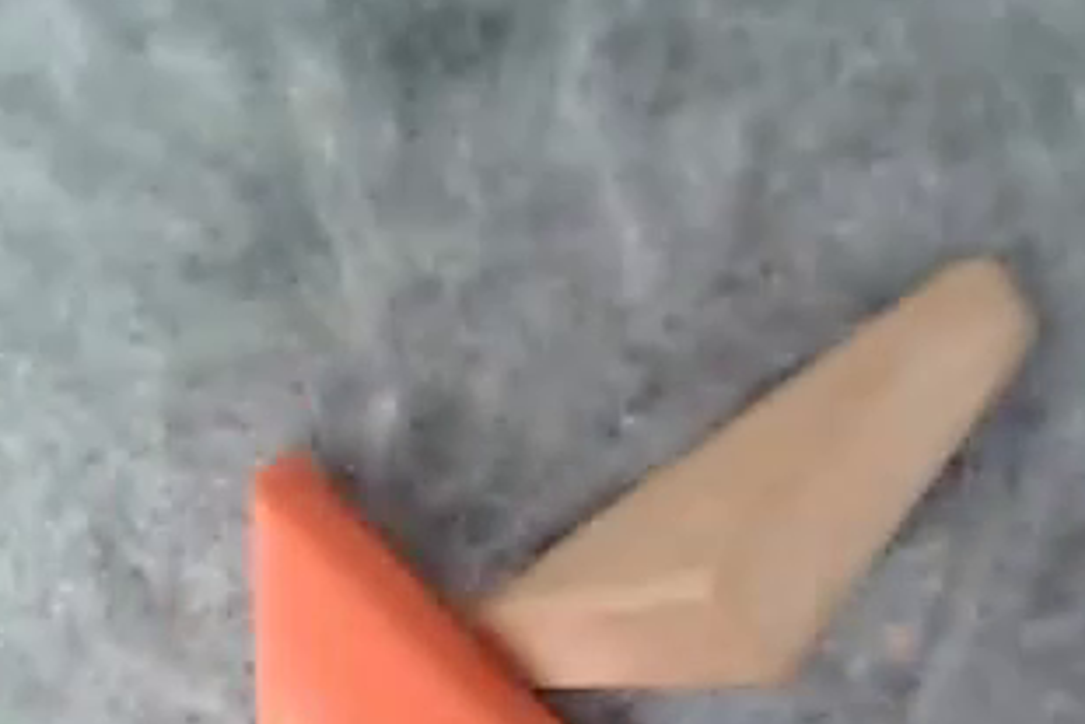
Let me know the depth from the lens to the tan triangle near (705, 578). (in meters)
approximately 0.100 meters
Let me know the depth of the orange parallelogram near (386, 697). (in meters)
approximately 0.116 meters
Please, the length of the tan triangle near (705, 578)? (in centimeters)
approximately 4.0 centimeters
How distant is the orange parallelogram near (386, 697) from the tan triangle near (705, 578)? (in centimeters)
approximately 2.9 centimeters
